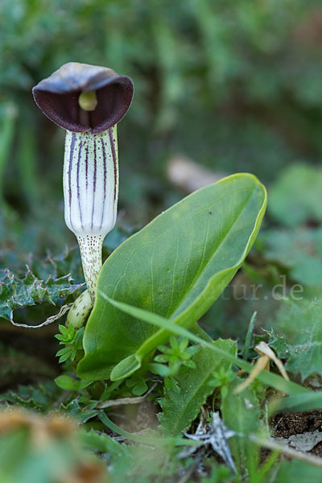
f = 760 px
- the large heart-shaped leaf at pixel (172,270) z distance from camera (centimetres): 17.2
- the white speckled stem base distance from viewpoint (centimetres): 17.9
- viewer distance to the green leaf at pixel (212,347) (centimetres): 15.5
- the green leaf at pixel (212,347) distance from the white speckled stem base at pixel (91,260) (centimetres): 4.0
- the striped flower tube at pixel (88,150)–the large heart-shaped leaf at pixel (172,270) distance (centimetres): 3.3
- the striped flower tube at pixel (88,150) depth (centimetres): 17.0
